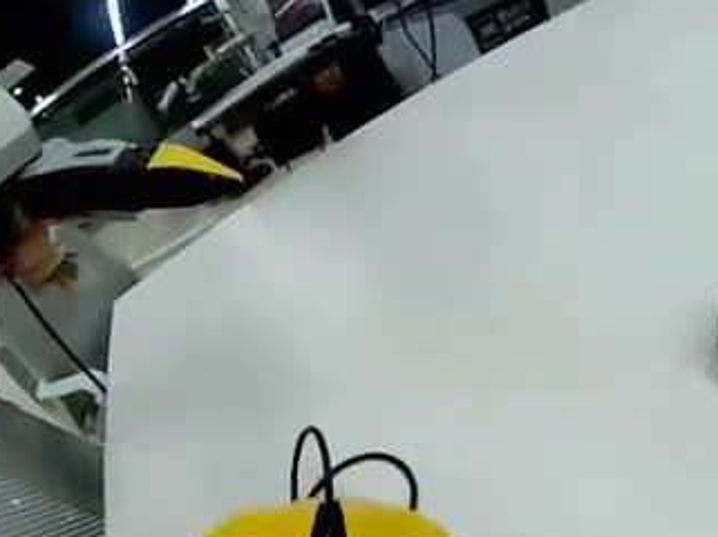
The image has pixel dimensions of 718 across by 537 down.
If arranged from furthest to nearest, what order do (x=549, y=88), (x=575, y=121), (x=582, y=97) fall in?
1. (x=549, y=88)
2. (x=582, y=97)
3. (x=575, y=121)

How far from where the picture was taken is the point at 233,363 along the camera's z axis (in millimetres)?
254

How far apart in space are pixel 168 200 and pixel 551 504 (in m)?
0.20

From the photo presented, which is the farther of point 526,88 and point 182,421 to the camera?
point 526,88

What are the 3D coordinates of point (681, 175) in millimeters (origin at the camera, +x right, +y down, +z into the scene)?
(166, -47, 199)

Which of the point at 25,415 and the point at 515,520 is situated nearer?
the point at 515,520

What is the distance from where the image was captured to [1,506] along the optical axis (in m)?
0.17

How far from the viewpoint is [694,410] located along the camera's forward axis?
111 millimetres

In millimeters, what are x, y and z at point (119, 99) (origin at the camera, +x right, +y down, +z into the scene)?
(-2494, -1820, 4337)

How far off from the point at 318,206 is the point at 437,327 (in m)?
0.22

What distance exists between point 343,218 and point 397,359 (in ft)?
0.56

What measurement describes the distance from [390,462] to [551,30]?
2.089 feet

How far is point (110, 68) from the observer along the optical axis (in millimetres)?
4204

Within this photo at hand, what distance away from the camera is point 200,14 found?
14.018 feet

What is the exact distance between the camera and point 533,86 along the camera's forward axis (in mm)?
409

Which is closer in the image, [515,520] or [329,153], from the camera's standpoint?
[515,520]

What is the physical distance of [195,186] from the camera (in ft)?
0.66

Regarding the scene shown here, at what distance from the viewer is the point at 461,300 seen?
0.21 meters

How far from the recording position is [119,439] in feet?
0.80

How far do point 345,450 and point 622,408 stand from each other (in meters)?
0.10

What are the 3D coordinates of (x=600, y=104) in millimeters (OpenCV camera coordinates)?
(184, -123, 309)

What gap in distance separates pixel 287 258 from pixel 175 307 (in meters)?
0.11

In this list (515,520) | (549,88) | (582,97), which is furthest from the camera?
(549,88)
